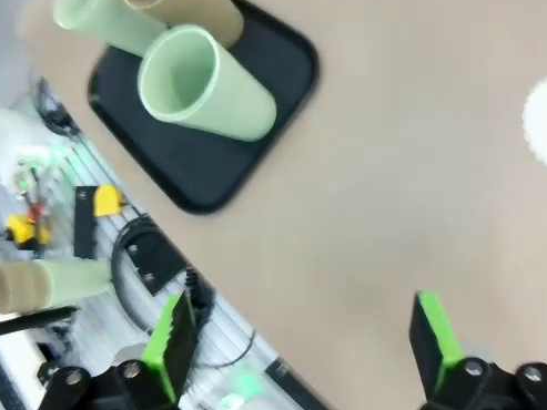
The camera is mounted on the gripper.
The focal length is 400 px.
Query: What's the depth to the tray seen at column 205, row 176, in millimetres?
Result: About 503 millimetres.
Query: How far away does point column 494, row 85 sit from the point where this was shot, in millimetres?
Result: About 379 millimetres.
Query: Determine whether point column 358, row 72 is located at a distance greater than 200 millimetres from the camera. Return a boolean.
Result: True
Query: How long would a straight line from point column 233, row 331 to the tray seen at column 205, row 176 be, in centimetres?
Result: About 28.6 centimetres.
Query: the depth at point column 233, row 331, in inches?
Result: About 25.5 inches.
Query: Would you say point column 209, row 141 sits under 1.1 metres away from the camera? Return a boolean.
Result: True
